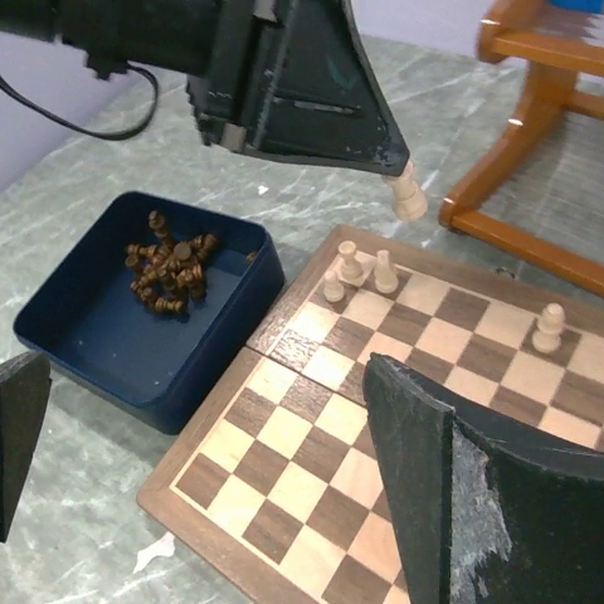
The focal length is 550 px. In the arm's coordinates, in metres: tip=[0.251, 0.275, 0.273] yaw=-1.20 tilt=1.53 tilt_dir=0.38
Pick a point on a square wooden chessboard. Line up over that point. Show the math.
Square wooden chessboard: at (262, 490)
Going straight down, the gripper lands at: (328, 562)
Offset right in the image ≈ -0.039 m
Offset up in the image ≈ 0.048 m
Image right, in the arm's axes = (cos(yaw), sin(yaw)) = (cos(-1.20), sin(-1.20)) = (0.362, -0.932)
Image up, in the arm's axes = (-sin(yaw), cos(yaw)) = (0.932, 0.362)
Move = offset right · image right + offset up · image up = -0.039 · (0.362, -0.932) + 0.048 · (0.932, 0.362) = (0.031, 0.054) m
Target = tip + move = (0.251, 0.275) + (0.031, 0.054) = (0.282, 0.329) m
Distance to move = √(0.031² + 0.054²) = 0.062 m
Already lined up (within 0.02 m)? 0.062 ≥ 0.02, so no
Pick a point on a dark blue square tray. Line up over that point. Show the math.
Dark blue square tray: at (147, 359)
Going straight down, the gripper lands at: (328, 562)
Offset right in the image ≈ -0.145 m
Offset up in the image ≈ 0.183 m
Image right, in the arm's axes = (cos(yaw), sin(yaw)) = (cos(-1.20), sin(-1.20)) = (0.362, -0.932)
Image up, in the arm's axes = (-sin(yaw), cos(yaw)) = (0.932, 0.362)
Move = offset right · image right + offset up · image up = -0.145 · (0.362, -0.932) + 0.183 · (0.932, 0.362) = (0.118, 0.201) m
Target = tip + move = (0.251, 0.275) + (0.118, 0.201) = (0.369, 0.476) m
Distance to move = √(0.118² + 0.201²) = 0.233 m
Already lined up (within 0.02 m)? 0.233 ≥ 0.02, so no
